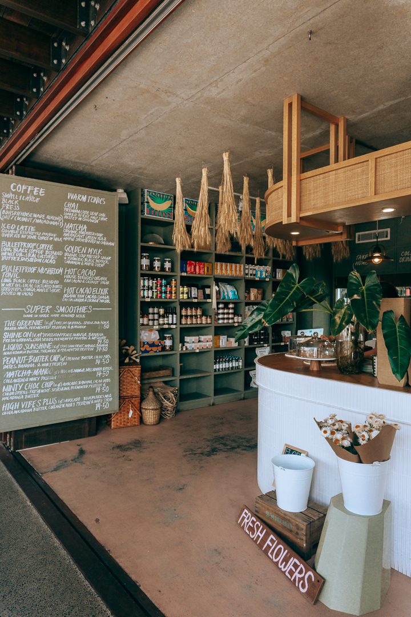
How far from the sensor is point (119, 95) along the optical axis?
267 centimetres

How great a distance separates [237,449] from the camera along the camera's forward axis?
12.4ft

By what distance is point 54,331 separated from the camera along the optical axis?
3.81m

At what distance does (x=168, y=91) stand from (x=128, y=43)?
57 centimetres

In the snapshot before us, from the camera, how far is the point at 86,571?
2035 millimetres

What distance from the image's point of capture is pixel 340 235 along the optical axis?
3.24 meters

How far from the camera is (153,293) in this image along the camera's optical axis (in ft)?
16.1

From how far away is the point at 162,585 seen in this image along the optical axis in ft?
6.35

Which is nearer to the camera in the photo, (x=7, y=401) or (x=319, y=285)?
(x=319, y=285)

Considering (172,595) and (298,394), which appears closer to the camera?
(172,595)

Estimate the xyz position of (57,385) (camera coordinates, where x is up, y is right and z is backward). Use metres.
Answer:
(-0.75, -1.45, -3.82)

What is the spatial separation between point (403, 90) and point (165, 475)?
3.33 meters

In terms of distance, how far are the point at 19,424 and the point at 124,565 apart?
2.05 meters

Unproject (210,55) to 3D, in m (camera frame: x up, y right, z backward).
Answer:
(1.46, 0.03, -2.25)

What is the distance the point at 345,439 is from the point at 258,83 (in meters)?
2.21

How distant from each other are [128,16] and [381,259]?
4.55m

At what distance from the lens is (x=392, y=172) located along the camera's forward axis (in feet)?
7.50

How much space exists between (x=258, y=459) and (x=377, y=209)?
6.45 feet

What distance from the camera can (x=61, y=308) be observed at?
3.86m

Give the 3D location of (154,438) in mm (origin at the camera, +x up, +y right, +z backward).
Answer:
(-1359, -529, -4078)

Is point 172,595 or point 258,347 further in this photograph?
point 258,347

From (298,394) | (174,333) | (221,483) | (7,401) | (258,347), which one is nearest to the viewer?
(298,394)

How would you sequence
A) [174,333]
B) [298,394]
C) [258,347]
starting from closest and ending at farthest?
1. [298,394]
2. [174,333]
3. [258,347]
